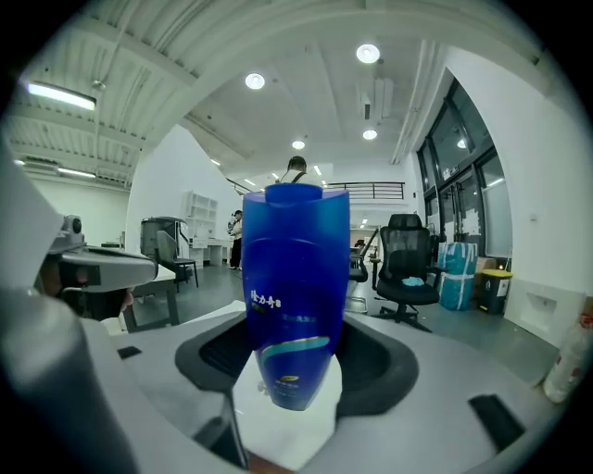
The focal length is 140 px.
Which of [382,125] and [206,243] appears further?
[382,125]

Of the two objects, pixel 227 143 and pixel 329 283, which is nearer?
pixel 329 283

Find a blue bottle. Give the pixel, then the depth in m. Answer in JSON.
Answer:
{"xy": [295, 297], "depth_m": 0.062}

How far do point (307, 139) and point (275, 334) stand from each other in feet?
22.386

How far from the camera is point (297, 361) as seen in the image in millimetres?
65

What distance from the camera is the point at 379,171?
16.836ft

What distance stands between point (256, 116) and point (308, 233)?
20.580 feet

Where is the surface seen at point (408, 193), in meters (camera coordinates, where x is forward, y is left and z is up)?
(4.414, -4.303, 1.896)

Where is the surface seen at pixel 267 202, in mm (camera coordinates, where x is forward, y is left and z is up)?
(61, 13, 18)

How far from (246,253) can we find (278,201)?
1.16 inches

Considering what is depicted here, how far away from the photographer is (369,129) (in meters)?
4.066

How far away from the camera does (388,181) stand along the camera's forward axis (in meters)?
4.976

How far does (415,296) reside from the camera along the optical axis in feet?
2.571

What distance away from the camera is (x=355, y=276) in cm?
143.1

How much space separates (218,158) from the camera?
6412 millimetres

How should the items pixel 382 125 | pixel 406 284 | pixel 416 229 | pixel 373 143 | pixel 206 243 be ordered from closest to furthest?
pixel 406 284 < pixel 416 229 < pixel 206 243 < pixel 382 125 < pixel 373 143

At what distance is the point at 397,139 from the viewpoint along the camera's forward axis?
13.151 feet

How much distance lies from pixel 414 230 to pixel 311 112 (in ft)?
17.011
